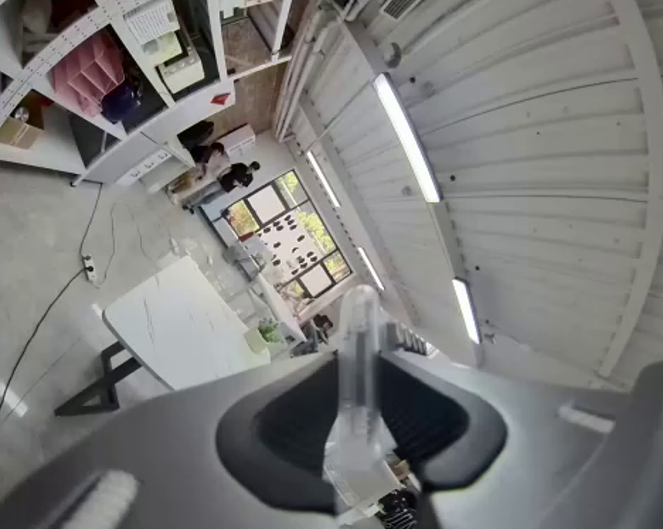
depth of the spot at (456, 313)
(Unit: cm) 331.2 cm
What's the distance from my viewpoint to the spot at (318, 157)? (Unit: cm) 421.0 cm
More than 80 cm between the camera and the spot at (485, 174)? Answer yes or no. yes
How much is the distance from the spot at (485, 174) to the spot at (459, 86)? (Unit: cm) 78.0 cm
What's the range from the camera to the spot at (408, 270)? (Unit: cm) 400.4 cm
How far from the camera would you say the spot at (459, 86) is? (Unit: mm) 1174 mm
